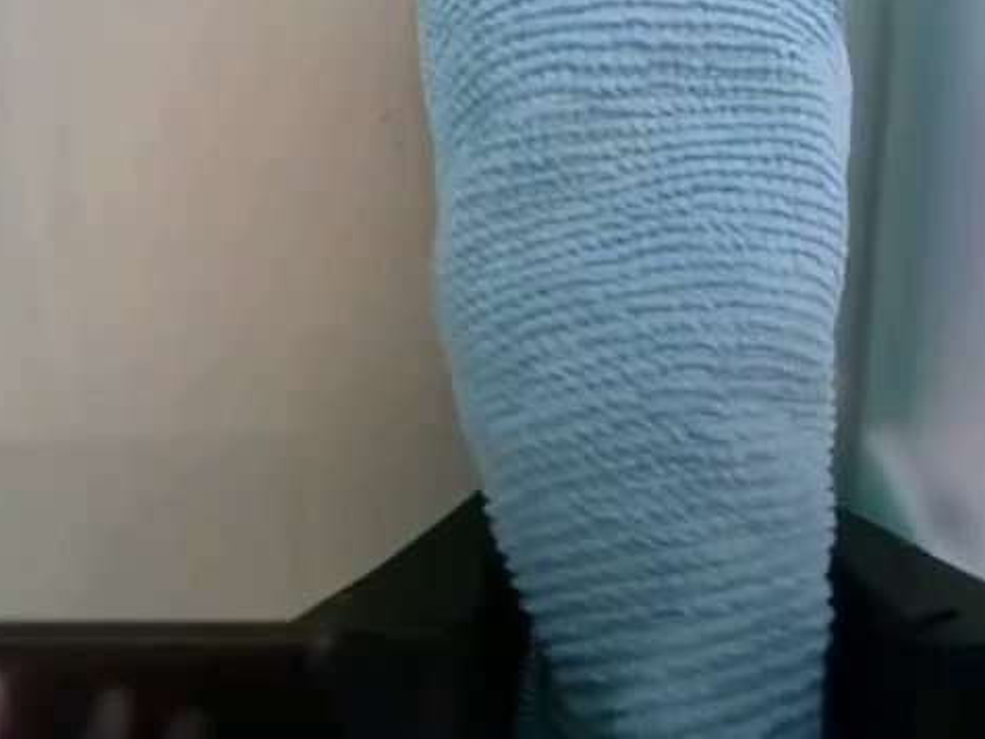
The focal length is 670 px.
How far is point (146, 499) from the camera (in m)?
0.107
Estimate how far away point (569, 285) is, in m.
0.066
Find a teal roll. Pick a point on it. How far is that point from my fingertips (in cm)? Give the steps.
Where the fingertips would meet: pixel (619, 489), depth ≈ 11.0 cm
Teal roll: pixel (656, 594), depth ≈ 6.5 cm
Forward = object depth − fingertip depth = 6.5 − 11.0 = -4.5 cm
Right of the fingertips ≈ -0.1 cm
Down from the fingertips ≈ 0.2 cm
Total distance = √(forward² + right² + down²) = √((-4.5)² + (-0.1)² + 0.2²) = 4.5 cm
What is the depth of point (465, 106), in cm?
6.9
